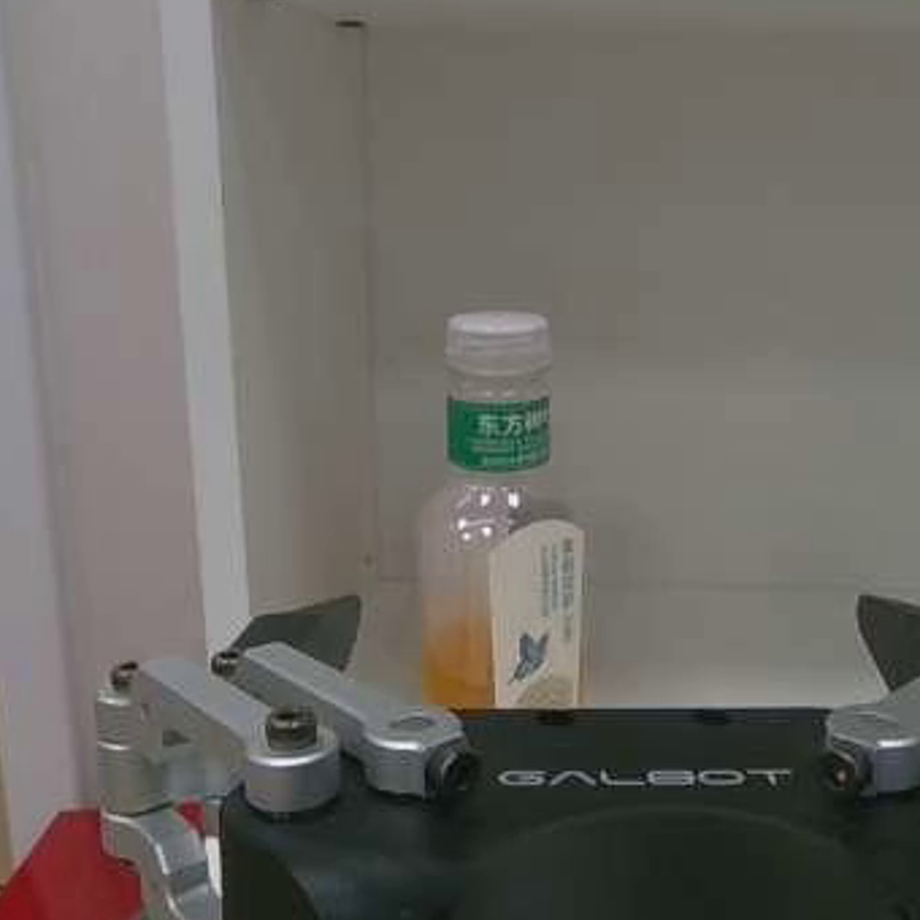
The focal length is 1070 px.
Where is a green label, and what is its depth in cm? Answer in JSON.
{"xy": [493, 437], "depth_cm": 40.7}
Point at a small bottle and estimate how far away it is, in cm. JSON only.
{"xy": [501, 545], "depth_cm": 40.3}
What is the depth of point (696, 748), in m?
0.139
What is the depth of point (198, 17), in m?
0.358
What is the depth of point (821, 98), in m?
0.585
